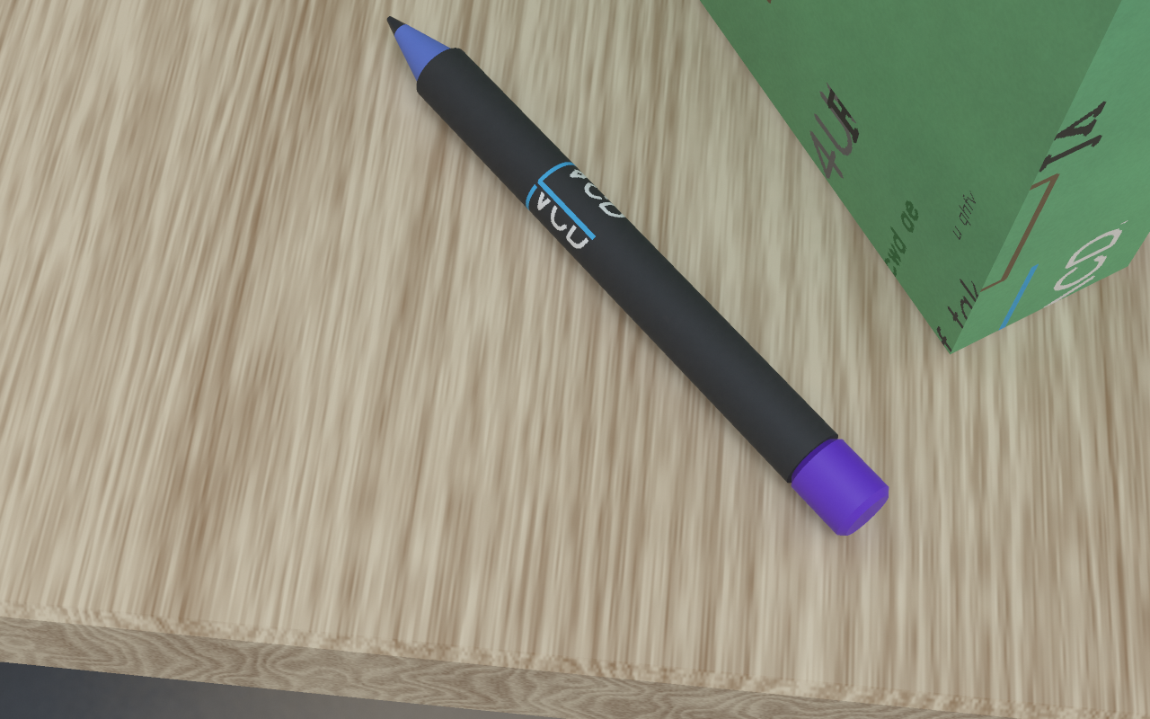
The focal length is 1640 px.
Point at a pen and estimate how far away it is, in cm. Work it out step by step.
Pixel: (647, 286)
Edges: (606, 290), (653, 244)
Span in pixels = √((653 - 606)² + (290 - 244)²) = 66 px
Real span ≈ 1.0 cm
Distance from the camera = focal length × real span / span in pixels = 1640 × 1.0 / 66 = 24.8 cm
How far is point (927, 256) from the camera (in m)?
0.252
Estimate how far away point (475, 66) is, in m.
0.273
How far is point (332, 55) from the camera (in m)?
0.285
